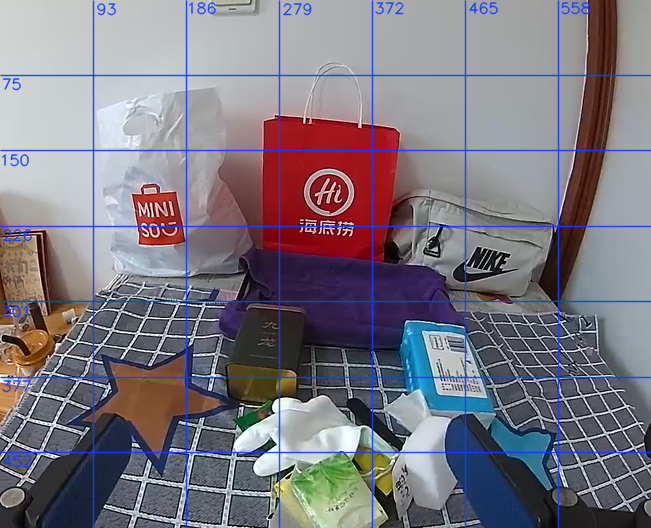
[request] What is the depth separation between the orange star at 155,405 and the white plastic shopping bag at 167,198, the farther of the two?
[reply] 15.7 cm
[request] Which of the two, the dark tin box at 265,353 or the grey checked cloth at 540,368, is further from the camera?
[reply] The grey checked cloth
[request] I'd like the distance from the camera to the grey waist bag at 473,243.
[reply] 67.4 cm
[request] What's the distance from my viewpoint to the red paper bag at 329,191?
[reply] 63.9 cm
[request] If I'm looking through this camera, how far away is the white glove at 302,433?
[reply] 32.7 cm
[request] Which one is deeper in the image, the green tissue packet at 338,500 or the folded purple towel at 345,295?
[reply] The folded purple towel
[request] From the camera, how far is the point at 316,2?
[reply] 59.1 cm
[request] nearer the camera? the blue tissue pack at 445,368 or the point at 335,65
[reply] The blue tissue pack at 445,368
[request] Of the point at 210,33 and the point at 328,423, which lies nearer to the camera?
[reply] The point at 328,423
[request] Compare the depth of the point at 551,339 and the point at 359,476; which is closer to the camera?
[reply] The point at 359,476
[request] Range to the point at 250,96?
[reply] 66.3 cm
